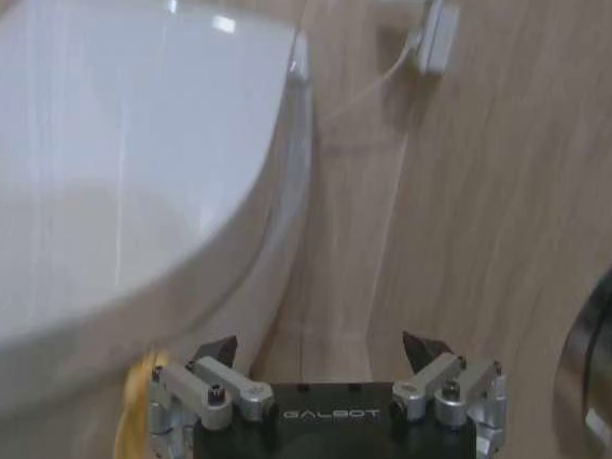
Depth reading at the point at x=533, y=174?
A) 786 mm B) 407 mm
B)
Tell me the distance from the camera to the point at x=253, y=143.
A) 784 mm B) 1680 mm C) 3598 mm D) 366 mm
D)
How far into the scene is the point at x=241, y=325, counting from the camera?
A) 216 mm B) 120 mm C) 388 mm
C)
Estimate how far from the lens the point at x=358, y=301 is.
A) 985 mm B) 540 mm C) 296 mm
A)
